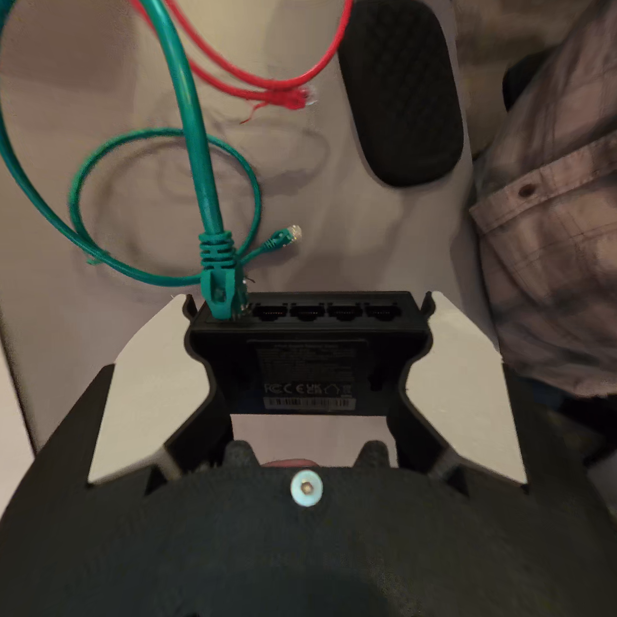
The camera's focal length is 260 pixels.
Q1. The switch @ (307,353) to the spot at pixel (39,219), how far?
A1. Roughly 248mm in a straight line.

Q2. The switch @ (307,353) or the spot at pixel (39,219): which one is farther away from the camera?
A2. The spot at pixel (39,219) is farther.

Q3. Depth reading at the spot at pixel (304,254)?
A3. That's 264mm.

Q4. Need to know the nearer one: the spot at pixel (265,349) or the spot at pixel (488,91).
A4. The spot at pixel (265,349).

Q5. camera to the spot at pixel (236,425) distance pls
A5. I'd estimate 249mm.

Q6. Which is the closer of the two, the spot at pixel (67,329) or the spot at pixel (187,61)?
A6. The spot at pixel (187,61) is in front.

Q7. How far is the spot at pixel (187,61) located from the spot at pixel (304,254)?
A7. Looks like 192mm.

